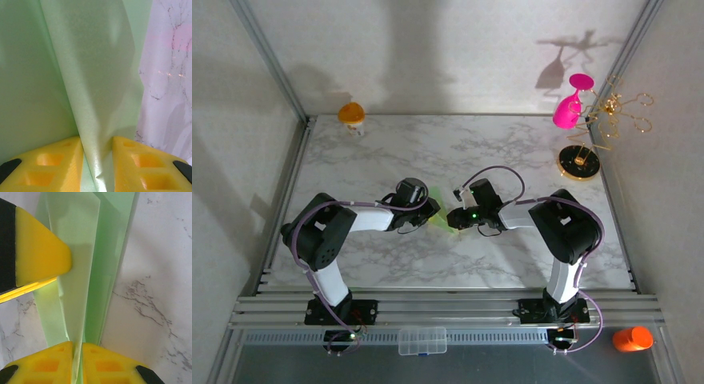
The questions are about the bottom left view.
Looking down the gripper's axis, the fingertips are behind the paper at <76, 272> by 2.6 centimeters.
